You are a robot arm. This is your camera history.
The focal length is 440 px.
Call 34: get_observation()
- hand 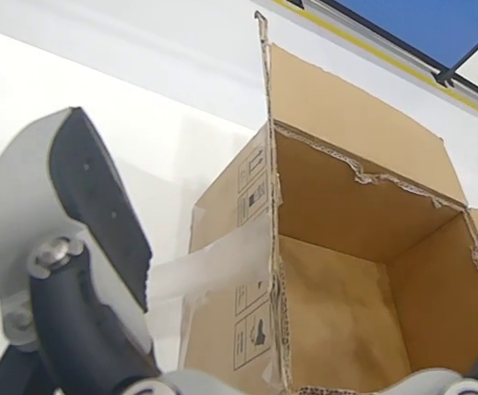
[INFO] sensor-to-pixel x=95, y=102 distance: 0.53 metres
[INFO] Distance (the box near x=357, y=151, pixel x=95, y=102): 0.31 metres
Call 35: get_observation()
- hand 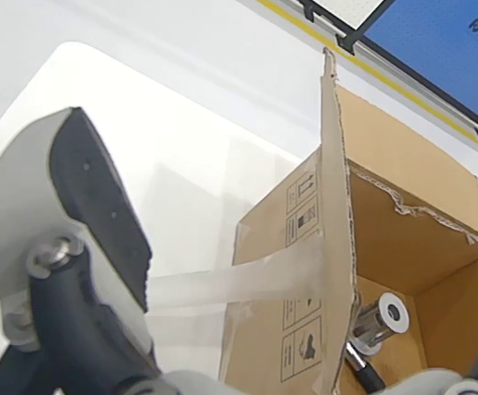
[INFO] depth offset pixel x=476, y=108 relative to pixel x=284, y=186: 2.38 metres
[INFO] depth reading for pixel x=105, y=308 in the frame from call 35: 0.08 metres
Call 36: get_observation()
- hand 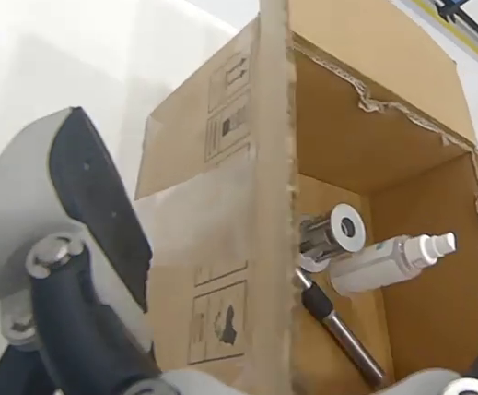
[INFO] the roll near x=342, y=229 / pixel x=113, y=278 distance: 0.34 metres
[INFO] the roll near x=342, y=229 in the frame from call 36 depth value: 0.41 metres
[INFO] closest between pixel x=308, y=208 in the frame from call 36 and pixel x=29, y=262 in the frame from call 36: Pixel x=29, y=262 in the frame from call 36
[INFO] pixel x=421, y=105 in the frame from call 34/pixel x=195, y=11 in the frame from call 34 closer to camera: Pixel x=195, y=11 in the frame from call 34
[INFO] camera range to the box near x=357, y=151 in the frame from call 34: 0.47 metres
